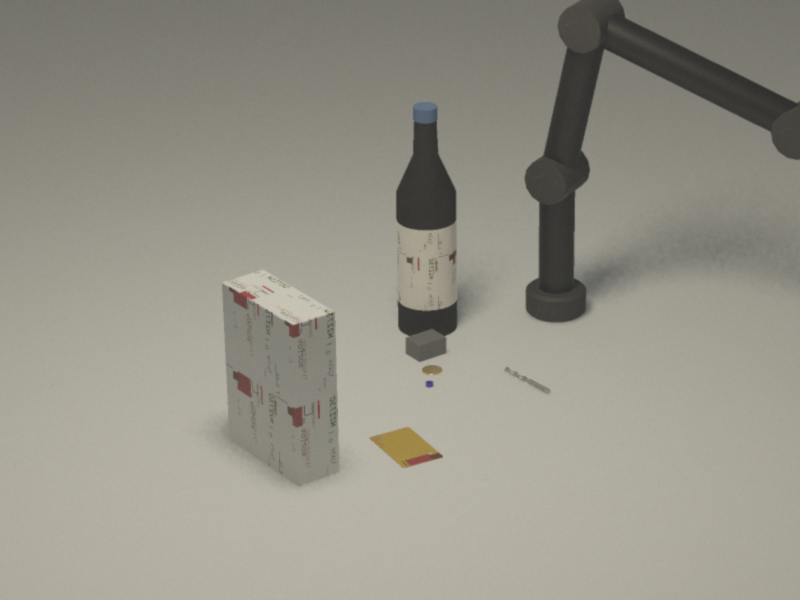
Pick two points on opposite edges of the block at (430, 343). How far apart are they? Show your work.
Real span ≈ 5.3 cm
Edge pixels: (406, 352), (445, 338)
Apparent span = √((445 - 406)² + (352 - 338)²) = 41 px
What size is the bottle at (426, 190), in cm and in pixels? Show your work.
Real span ≈ 29.6 cm
Edge pixels: (426, 102), (426, 330)
Apparent span = 330 - 102 = 228 px
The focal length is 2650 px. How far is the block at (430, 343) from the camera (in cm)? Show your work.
Distance from the camera = focal length · real span / apparent span = 2650 · 5.3 / 41 = 342.6 cm
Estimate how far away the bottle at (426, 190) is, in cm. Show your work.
Distance from the camera = focal length · real span / apparent span = 2650 · 29.6 / 228 = 344.0 cm
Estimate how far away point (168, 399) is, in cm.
321.8
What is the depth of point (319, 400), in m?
2.991
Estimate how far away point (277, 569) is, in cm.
285.4
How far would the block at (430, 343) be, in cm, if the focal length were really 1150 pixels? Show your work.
Distance from the camera = focal length · real span / apparent span = 1150 · 5.3 / 41 = 148.7 cm
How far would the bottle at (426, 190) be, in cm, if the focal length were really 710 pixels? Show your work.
Distance from the camera = focal length · real span / apparent span = 710 · 29.6 / 228 = 92.2 cm
